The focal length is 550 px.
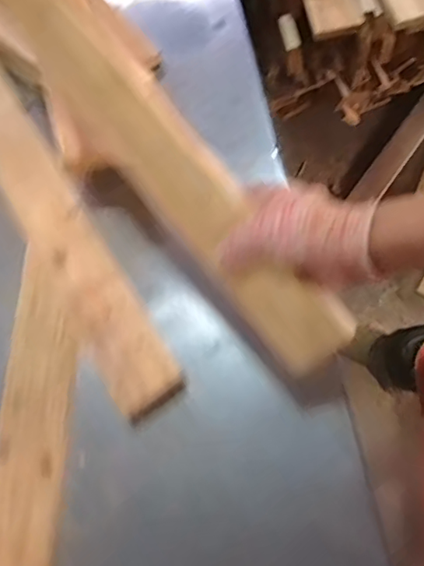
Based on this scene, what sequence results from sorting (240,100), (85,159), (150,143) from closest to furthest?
(150,143) < (85,159) < (240,100)

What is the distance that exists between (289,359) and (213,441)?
18.1 centimetres

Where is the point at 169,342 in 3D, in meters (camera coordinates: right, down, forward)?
(-0.043, 0.061, 0.644)

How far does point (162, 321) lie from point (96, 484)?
0.575ft

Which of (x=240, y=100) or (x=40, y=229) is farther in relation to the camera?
(x=240, y=100)

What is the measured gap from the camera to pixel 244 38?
0.73 m

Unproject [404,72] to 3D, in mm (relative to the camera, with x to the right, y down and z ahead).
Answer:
(455, -496, 1186)

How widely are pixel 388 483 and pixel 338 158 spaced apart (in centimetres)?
79.6

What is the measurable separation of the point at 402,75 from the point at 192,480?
3.292ft

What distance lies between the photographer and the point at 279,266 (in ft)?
1.46

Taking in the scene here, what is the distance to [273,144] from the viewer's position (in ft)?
2.26

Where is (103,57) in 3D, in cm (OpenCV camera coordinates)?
(-9.1, -19.0, 45.1)

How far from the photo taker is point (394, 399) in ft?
4.36

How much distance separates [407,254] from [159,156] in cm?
22.6

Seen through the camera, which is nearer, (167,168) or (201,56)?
(167,168)

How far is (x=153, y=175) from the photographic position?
49.4cm

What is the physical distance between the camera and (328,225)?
0.41 metres

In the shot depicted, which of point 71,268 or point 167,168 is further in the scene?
point 71,268

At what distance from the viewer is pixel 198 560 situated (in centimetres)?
62.5

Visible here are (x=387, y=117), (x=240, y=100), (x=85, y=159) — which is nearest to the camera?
(x=85, y=159)

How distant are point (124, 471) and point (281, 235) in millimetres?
349

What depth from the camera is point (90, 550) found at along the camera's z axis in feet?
2.06

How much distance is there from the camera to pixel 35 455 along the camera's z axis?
0.64 meters
